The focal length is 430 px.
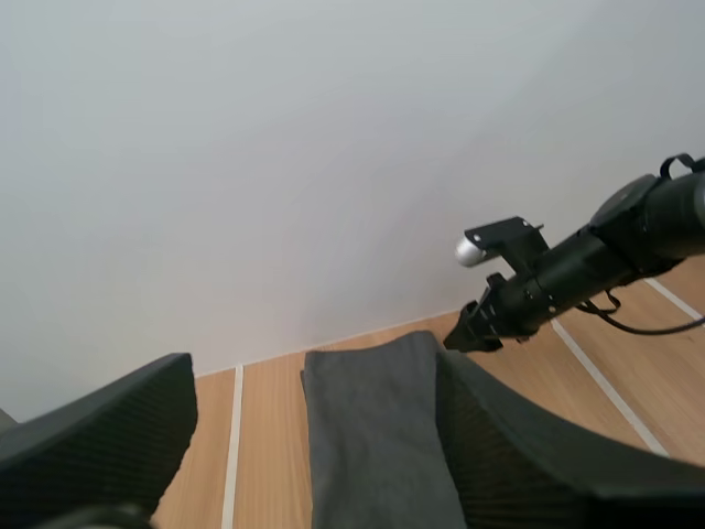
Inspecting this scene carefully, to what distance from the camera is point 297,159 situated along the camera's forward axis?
47.2 cm

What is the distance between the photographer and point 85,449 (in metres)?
0.075

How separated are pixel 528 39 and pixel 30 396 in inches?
30.82

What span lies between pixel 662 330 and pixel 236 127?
0.559 meters

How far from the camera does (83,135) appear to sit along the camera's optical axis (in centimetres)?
41.9

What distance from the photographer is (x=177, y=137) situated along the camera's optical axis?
1.431 ft

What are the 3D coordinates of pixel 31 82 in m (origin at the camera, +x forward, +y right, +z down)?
(0.385, -0.298, -0.163)

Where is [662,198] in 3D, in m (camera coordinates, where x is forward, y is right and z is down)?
(0.281, 0.200, -0.042)

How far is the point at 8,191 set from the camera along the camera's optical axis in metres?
0.438

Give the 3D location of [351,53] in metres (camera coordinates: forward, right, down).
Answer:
(0.420, -0.008, -0.205)

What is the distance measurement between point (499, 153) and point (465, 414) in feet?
1.556

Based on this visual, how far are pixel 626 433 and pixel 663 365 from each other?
11.4 centimetres

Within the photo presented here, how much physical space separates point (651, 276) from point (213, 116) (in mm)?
418

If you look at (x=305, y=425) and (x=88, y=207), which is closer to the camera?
(x=88, y=207)

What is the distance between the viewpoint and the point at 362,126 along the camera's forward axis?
1.523 ft

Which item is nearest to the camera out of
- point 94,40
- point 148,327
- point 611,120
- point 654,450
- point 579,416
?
point 94,40

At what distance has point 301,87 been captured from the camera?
0.430 metres

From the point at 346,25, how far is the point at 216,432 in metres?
0.495

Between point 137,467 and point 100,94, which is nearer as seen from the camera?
point 137,467

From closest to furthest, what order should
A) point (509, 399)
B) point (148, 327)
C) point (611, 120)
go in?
1. point (509, 399)
2. point (611, 120)
3. point (148, 327)

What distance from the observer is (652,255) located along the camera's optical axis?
0.304m

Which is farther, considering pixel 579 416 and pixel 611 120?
pixel 611 120

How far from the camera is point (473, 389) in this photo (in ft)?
0.286
